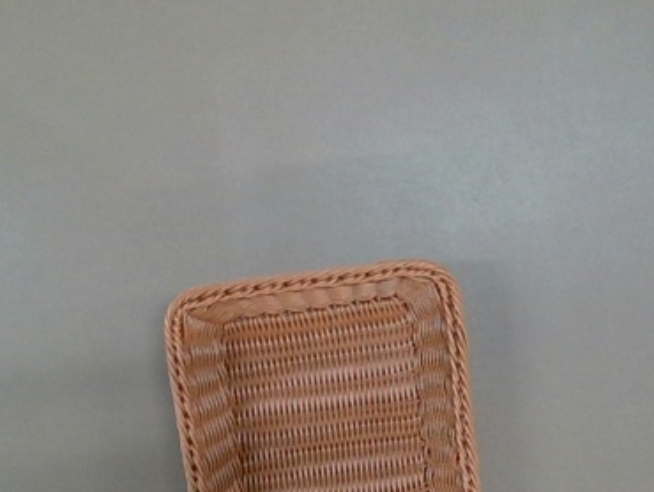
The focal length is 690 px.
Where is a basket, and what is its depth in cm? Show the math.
Pixel: (322, 392)
Endpoints: (189, 485), (473, 448)
Span in the image = sqrt((473 - 189)^2 + (485 - 448)^2) = 286 px
True span ≈ 24.2 cm
Depth = focal length * true span / span in the image = 690 * 24.2 / 286 = 58.4 cm
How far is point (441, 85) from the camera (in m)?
0.594
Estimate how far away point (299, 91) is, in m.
0.593
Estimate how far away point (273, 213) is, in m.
0.607
